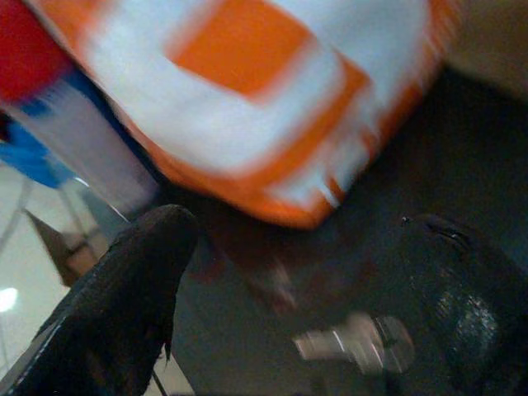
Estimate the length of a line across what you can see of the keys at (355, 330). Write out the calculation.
Actual size ≈ 3.3 cm
Opposite edges: (351, 361), (358, 312)
Size in pixels = √((358 - 351)² + (361 - 312)²) = 49 px
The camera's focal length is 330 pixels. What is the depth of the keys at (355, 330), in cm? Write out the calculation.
Distance = focal length · actual size / size in pixels = 330 · 3.3 / 49 = 22.2 cm
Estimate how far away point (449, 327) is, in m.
0.07
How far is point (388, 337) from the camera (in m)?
0.23
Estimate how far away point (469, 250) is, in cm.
7.4
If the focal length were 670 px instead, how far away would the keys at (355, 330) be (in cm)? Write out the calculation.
Distance = focal length · actual size / size in pixels = 670 · 3.3 / 49 = 45.1 cm
